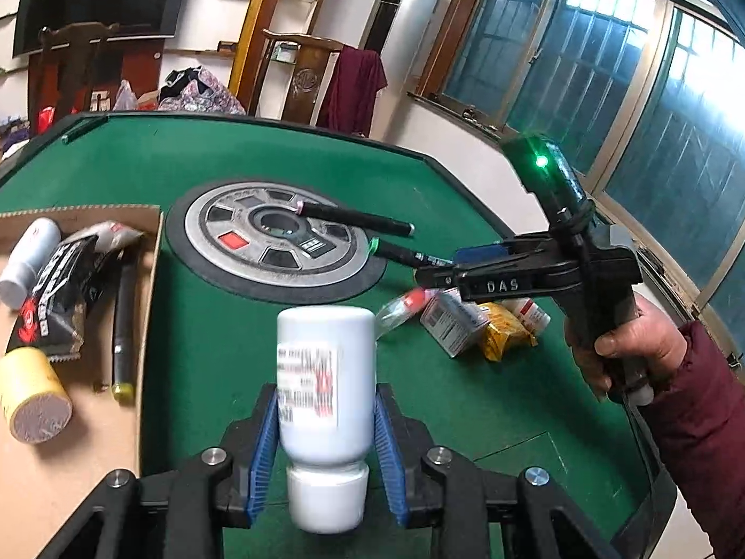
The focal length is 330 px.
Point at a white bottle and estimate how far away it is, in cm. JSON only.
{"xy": [326, 344], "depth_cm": 9.8}
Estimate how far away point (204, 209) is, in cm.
30.7
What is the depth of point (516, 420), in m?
0.22
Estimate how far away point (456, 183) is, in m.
0.64
